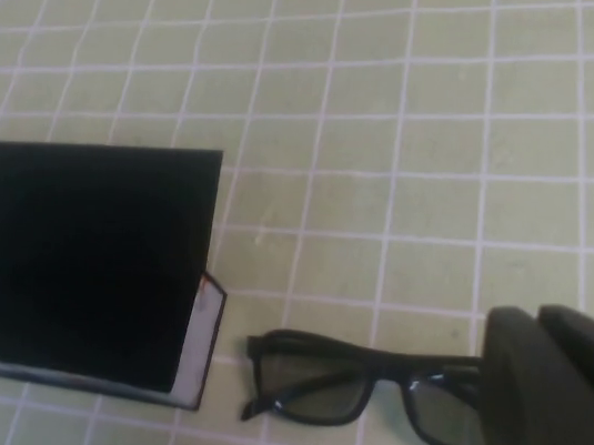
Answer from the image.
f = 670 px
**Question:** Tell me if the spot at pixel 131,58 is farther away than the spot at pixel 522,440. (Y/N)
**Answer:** Y

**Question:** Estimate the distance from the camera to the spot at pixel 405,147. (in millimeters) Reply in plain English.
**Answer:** The estimated depth of the spot at pixel 405,147 from the camera is 383 millimetres.

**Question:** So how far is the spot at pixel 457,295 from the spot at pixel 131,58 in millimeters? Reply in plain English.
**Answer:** Going straight from the spot at pixel 457,295 to the spot at pixel 131,58 covers 274 millimetres.

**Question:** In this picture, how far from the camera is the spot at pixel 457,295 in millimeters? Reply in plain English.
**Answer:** The spot at pixel 457,295 lies at roughly 338 millimetres from the camera.

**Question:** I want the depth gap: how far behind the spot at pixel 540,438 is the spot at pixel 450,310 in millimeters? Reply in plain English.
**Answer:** The difference in camera distance, the spot at pixel 450,310 minus the spot at pixel 540,438, is 266 millimetres.

